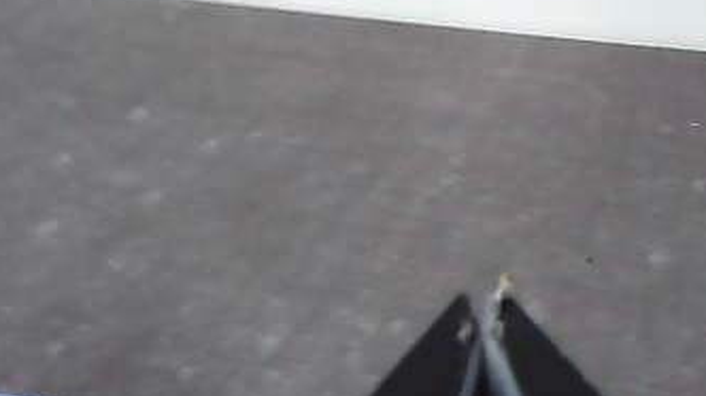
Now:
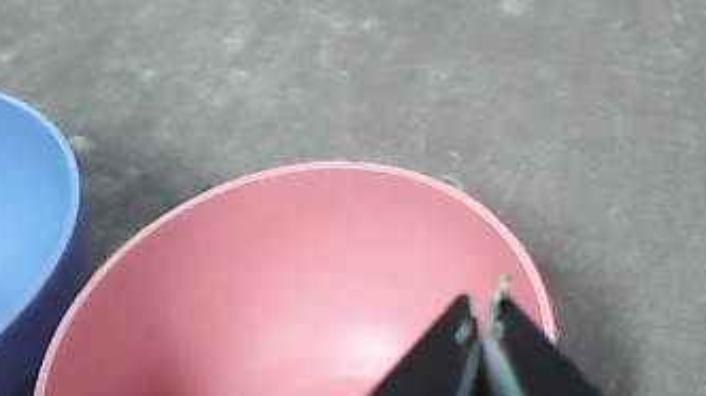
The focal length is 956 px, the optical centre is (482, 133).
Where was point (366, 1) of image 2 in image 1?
[396, 303]
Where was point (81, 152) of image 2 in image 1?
out of view
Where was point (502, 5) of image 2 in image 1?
hidden
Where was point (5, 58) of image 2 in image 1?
[54, 350]
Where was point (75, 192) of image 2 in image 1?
out of view
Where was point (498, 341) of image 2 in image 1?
on the gripper
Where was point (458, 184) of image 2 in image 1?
out of view
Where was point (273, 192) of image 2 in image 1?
out of view
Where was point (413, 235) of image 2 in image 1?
out of view
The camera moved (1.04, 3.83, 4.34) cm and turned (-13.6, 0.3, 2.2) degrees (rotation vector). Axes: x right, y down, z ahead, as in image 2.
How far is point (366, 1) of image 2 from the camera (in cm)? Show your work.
Match in image 1: (396, 303)
Lens distortion: small
Without the rotation = (396, 303) rotated by (13.6, -0.3, -2.2) degrees = (394, 78)
Shift in y = 78 − 1 = 77 px
Pixels from centre = 78 − 133 = -55 px
Depth = (focal length × move down − pixels from centre × move ahead) ÷ shift = (956 × 3.83 − (-55) × 4.34) ÷ 77 = (3661.48 − (-238.7)) ÷ 77 = 3900.18 ÷ 77 = 50.7 cm
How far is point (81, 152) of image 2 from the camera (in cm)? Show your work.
Match in image 1: out of view, so can't triangulate
Estimated depth ≈ 44.0 cm
